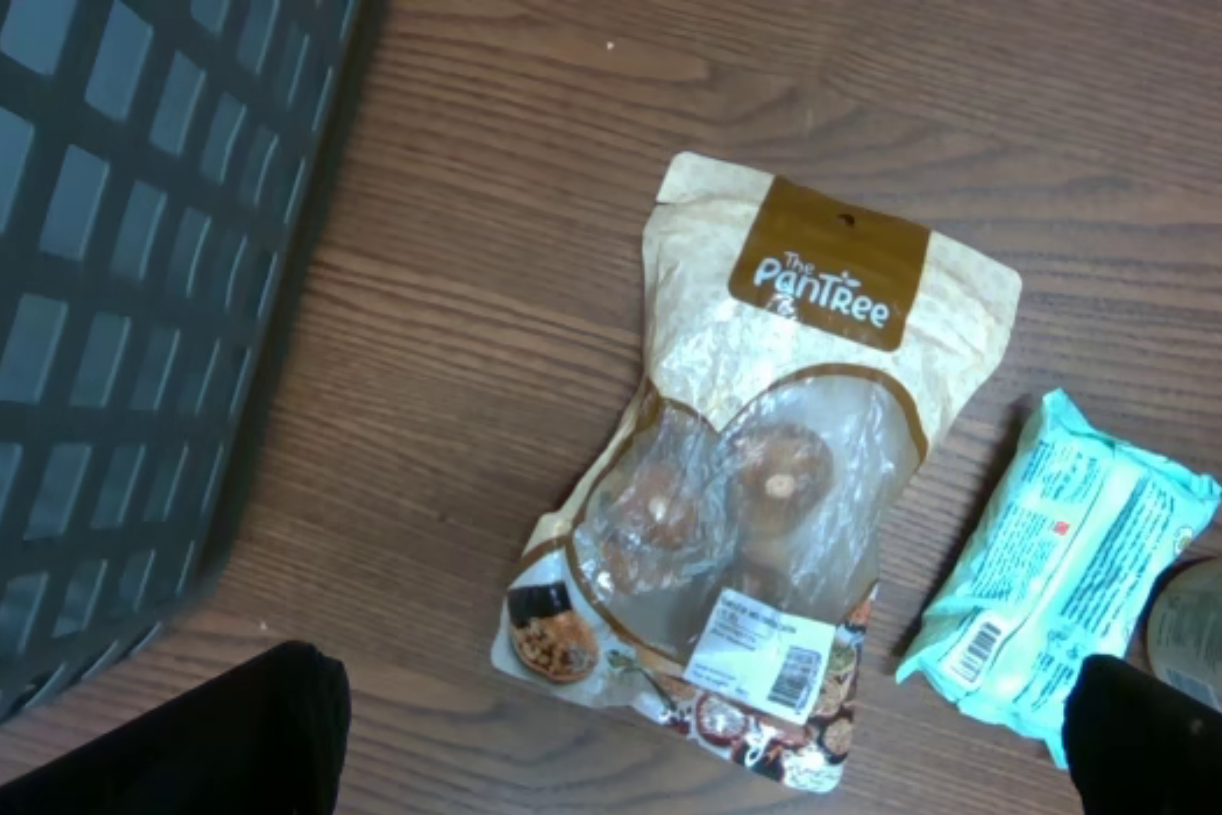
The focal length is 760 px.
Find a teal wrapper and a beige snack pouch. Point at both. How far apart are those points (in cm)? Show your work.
Teal wrapper: pixel (1097, 511), depth ≈ 28.3 cm
Beige snack pouch: pixel (827, 315), depth ≈ 28.5 cm
Difference in the image plane ≈ 12.6 cm
Depth difference = 28.5 - 28.3 = 0.2 cm
Total distance = sqrt(difference in the image plane^2 + depth difference^2) = sqrt(12.6^2 + 0.2^2) = 12.6 cm
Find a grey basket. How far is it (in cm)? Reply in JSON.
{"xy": [150, 119], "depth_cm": 19.3}
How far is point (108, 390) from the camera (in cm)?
20.4
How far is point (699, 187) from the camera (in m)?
0.316
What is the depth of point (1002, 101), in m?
0.322
